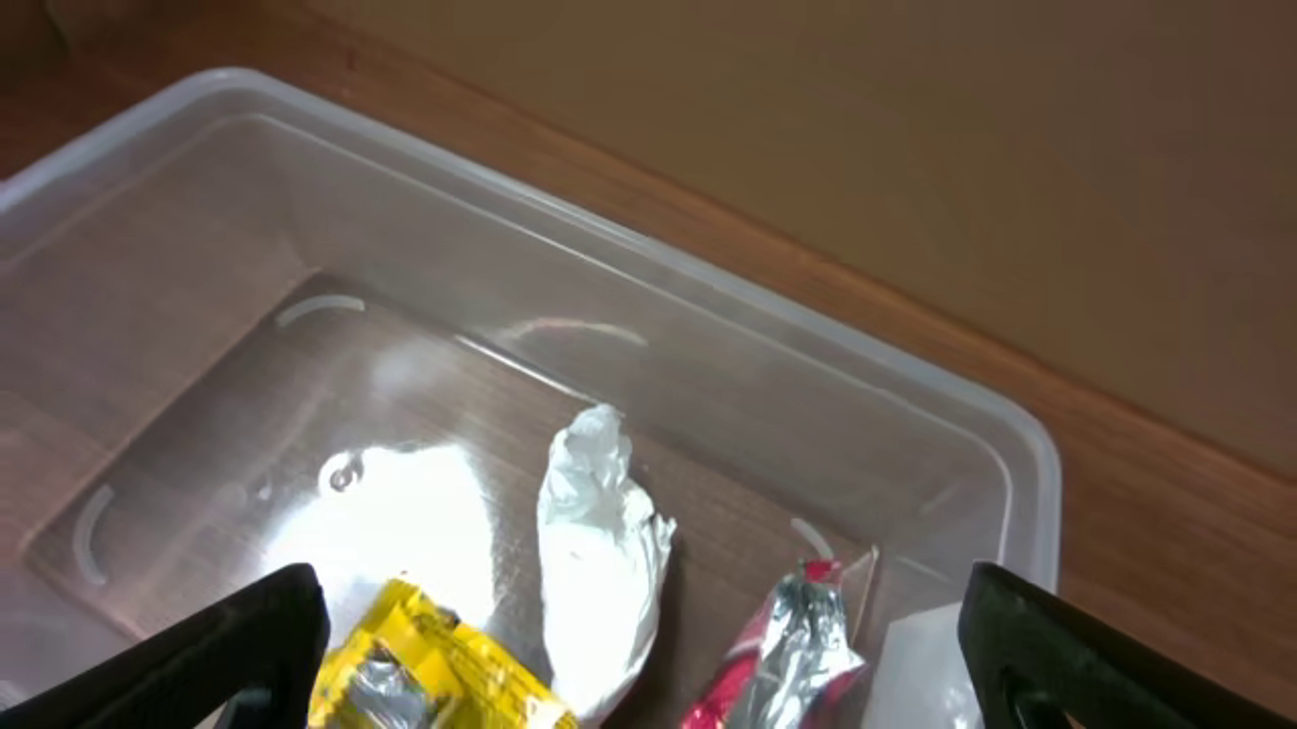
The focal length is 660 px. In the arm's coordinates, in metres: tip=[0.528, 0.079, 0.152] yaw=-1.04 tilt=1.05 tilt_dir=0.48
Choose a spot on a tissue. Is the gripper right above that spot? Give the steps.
Tissue: at (598, 535)
Spot straight below the gripper: (608, 703)
Error right in the picture ≈ -0.005 m
Error up in the picture ≈ 0.049 m
Picture right, in the arm's axes = (cos(yaw), sin(yaw)) = (cos(-1.04), sin(-1.04)) = (0.506, -0.862)
Picture up, in the arm's axes = (-sin(yaw), cos(yaw)) = (0.862, 0.506)
Move = error right · picture right + error up · picture up = -0.005 · (0.506, -0.862) + 0.049 · (0.862, 0.506) = (0.040, 0.029) m
Target = tip + move = (0.528, 0.079) + (0.040, 0.029) = (0.568, 0.108) m
Length of the move = √(0.040² + 0.029²) = 0.049 m
Lined up (within 0.02 m)? 0.049 ≥ 0.02, so no
